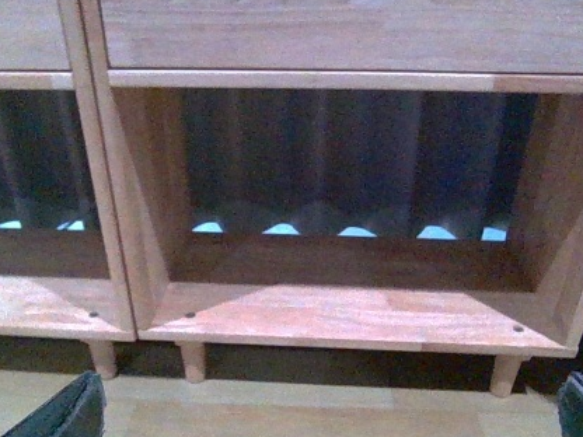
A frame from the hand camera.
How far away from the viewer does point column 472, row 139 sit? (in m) 0.930 meters
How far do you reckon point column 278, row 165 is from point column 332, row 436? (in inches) 18.1 inches
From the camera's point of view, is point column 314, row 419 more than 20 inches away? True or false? true
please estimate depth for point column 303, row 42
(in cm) 55.6 centimeters
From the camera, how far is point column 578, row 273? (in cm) 70.3 centimeters
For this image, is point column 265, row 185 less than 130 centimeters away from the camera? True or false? true
